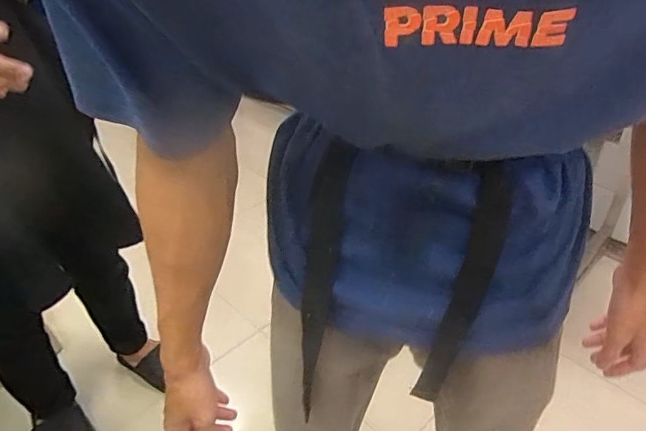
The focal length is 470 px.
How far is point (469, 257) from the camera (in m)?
0.455
